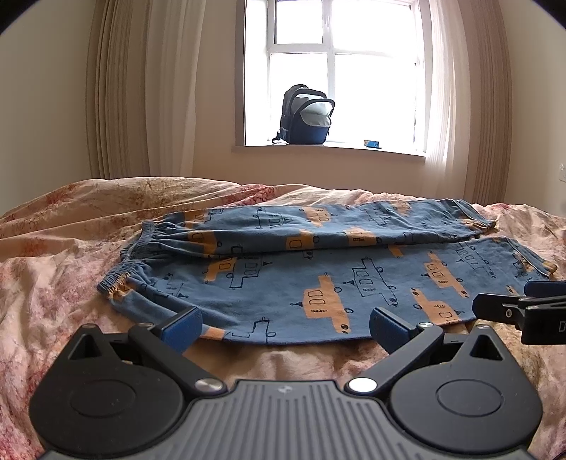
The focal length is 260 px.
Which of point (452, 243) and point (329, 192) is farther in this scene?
point (329, 192)

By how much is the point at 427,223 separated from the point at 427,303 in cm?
22.2

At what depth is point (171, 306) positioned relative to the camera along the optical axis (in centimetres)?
25.4

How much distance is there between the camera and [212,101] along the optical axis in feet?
5.124

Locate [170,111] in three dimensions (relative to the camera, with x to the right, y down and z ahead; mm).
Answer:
(-793, -922, 1490)

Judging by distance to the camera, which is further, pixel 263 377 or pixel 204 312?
pixel 204 312

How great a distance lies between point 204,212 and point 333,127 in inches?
74.55

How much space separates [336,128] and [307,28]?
1072 millimetres

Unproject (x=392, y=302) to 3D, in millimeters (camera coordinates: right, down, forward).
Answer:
(120, 63, 277)

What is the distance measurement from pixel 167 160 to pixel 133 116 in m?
0.496

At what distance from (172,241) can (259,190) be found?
24.4cm

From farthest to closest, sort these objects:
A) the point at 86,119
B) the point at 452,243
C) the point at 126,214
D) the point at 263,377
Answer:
the point at 86,119 > the point at 126,214 > the point at 452,243 > the point at 263,377

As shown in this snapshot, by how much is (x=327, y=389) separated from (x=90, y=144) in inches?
95.94

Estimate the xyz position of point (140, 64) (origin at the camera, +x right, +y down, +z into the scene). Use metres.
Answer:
(-1.107, -1.379, 1.393)

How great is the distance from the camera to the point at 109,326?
0.224 m

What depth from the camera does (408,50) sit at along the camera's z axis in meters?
1.668

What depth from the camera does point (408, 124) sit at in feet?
6.291

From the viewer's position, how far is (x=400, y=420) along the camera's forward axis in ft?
0.152

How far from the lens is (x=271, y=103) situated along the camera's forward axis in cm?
198.6

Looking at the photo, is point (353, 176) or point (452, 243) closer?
point (452, 243)

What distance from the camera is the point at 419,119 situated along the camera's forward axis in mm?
1728

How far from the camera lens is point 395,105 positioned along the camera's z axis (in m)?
1.884

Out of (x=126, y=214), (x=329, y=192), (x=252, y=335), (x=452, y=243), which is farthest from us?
(x=329, y=192)
